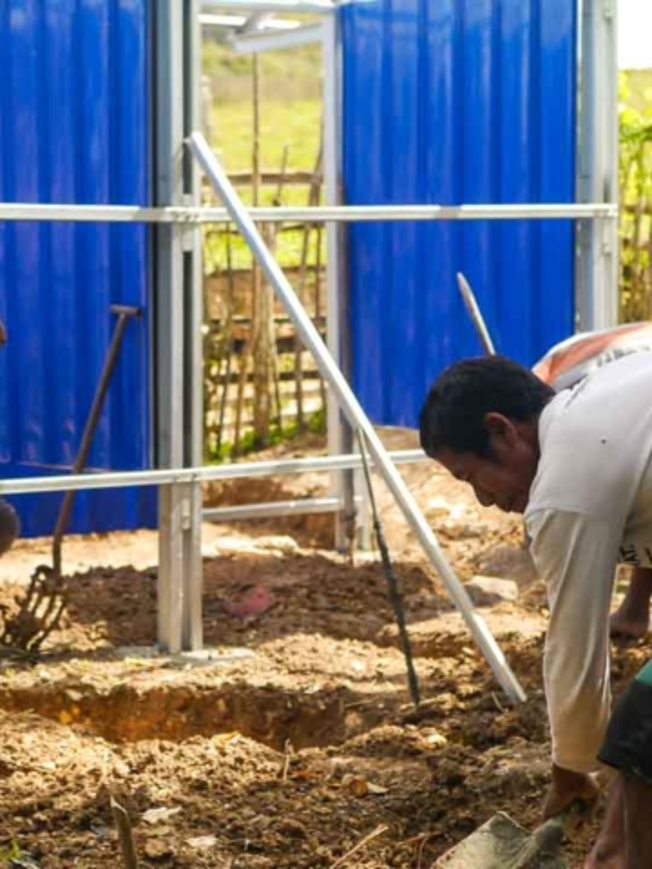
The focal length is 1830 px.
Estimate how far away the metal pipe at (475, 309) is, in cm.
762.5
